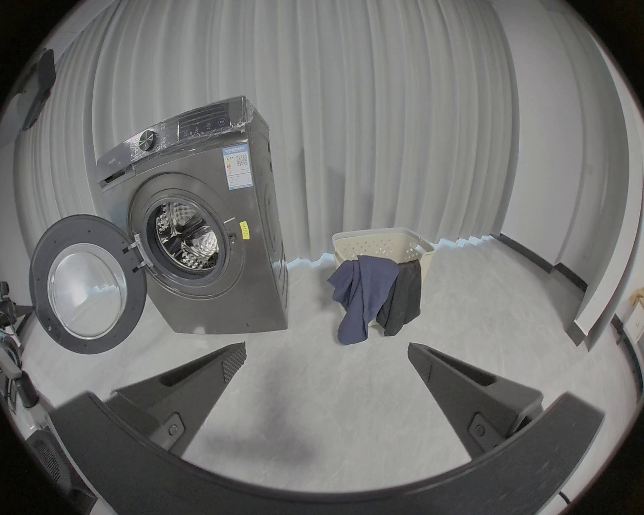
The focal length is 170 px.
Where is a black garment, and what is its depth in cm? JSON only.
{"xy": [401, 306], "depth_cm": 58.9}
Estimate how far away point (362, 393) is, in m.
0.49
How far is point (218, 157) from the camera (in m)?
0.36
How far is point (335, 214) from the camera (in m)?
1.09
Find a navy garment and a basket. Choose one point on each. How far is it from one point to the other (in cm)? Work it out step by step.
Navy garment: pixel (363, 281), depth ≈ 52.3 cm
Basket: pixel (401, 245), depth ≈ 80.4 cm
Gap across the image ≈ 28.9 cm
Depth gap = 80.4 - 52.3 = 28.1 cm
Distance = √(gap across the image² + depth gap²) = √(28.9² + 28.1²) = 40.3 cm
